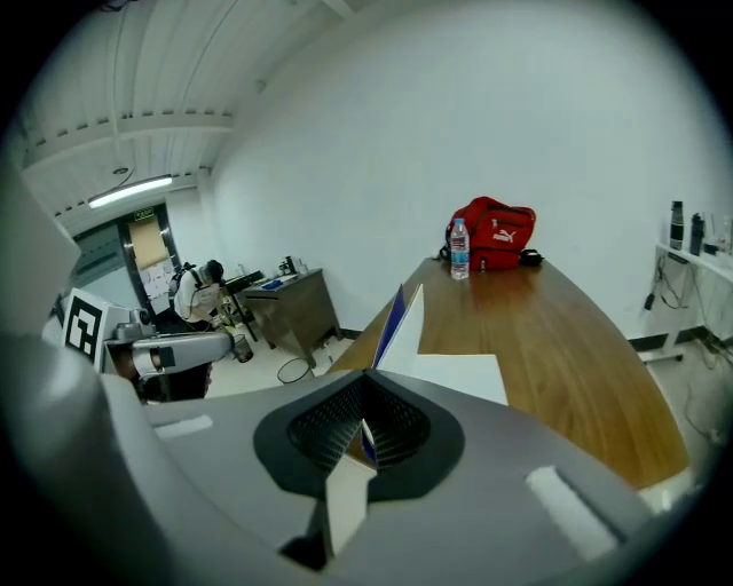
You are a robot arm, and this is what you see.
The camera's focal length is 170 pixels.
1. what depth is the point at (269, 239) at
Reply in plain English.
The camera sees the point at (269, 239) at a depth of 1.68 m.
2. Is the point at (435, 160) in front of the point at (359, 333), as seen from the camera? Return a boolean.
True
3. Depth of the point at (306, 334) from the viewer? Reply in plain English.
Relative to the camera, the point at (306, 334) sits at a depth of 1.36 m.
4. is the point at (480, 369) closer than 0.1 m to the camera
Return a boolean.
False
